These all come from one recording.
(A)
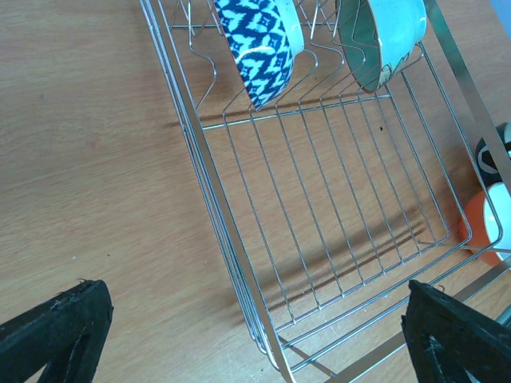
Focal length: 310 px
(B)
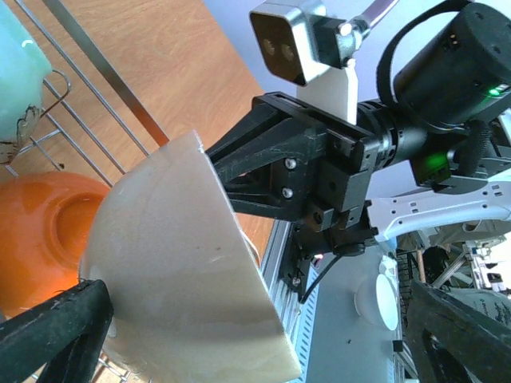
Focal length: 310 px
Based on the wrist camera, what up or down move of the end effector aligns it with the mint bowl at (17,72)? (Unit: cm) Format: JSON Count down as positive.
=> {"down_cm": -5.5}
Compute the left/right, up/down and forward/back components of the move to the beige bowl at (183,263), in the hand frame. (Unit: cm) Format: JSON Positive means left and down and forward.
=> {"left_cm": 2.1, "down_cm": -1.4, "forward_cm": 0.0}
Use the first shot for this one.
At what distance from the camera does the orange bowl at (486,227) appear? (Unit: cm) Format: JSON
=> {"result_cm": 37.7}
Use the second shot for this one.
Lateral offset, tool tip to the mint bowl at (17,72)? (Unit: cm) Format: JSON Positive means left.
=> {"left_cm": 13.8}
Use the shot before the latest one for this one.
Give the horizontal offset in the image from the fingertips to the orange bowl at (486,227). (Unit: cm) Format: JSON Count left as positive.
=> {"left_cm": -28.0}
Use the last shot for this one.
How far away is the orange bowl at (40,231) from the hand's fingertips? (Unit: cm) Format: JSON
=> {"result_cm": 17.1}
